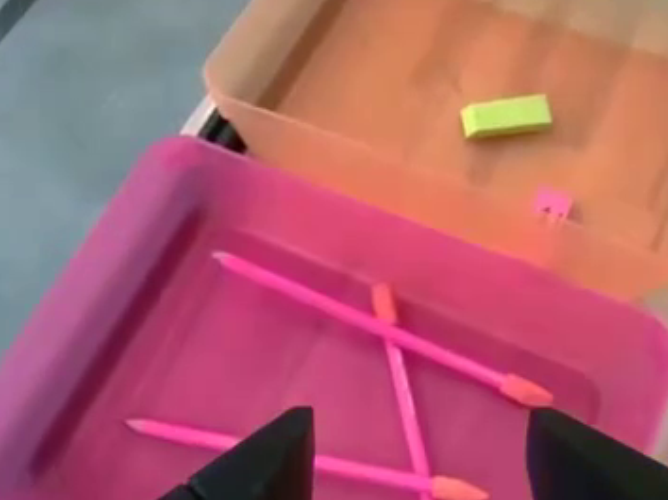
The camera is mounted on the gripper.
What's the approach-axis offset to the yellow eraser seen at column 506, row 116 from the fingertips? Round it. It's 27 centimetres.
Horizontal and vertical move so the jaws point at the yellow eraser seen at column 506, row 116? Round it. Move 6 centimetres to the right and 5 centimetres up to align with the yellow eraser seen at column 506, row 116.
